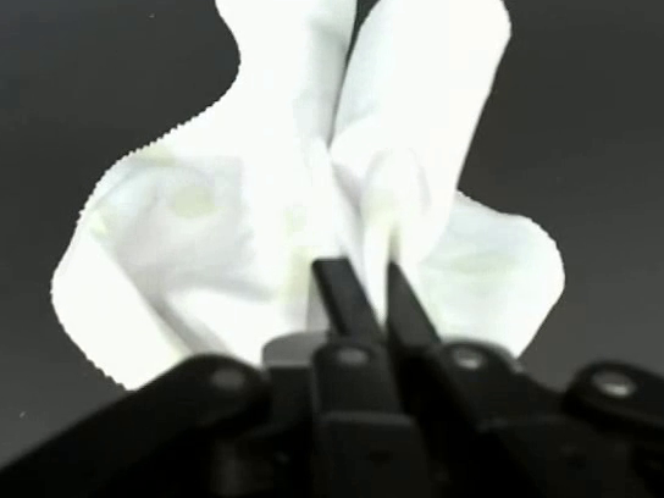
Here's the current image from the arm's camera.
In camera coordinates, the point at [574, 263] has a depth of 0.513 meters.
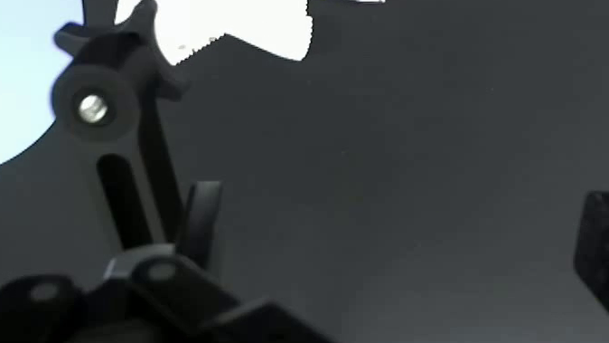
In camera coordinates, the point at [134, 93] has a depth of 0.175 meters.
